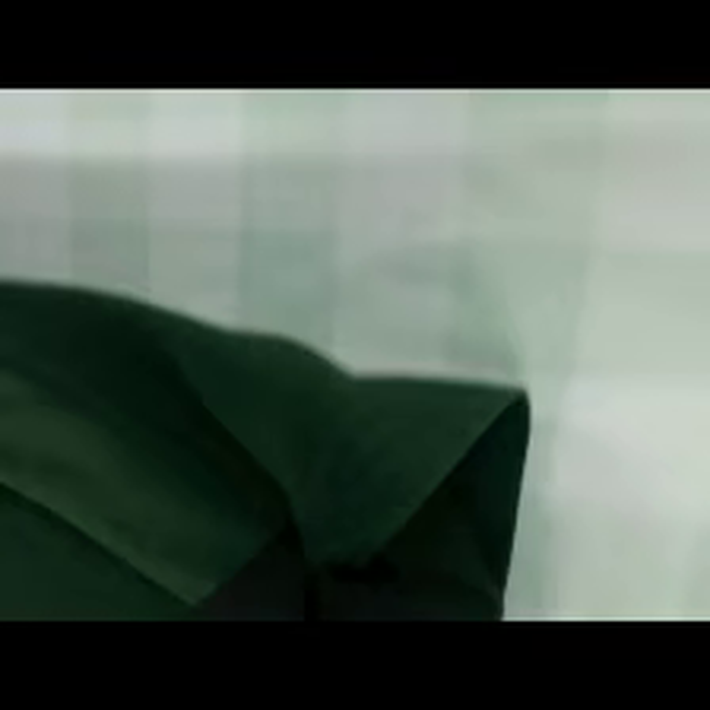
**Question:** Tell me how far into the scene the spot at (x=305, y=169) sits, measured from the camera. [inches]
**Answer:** 9.7 inches

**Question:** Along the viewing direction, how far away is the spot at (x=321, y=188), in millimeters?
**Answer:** 245 millimeters

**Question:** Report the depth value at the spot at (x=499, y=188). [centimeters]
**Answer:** 22.0 centimeters

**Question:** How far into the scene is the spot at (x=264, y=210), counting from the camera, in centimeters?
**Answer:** 25.5 centimeters

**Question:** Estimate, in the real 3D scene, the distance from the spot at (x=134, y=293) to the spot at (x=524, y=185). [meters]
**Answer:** 0.152 meters

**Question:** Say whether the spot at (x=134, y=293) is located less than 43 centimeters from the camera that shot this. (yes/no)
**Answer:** yes

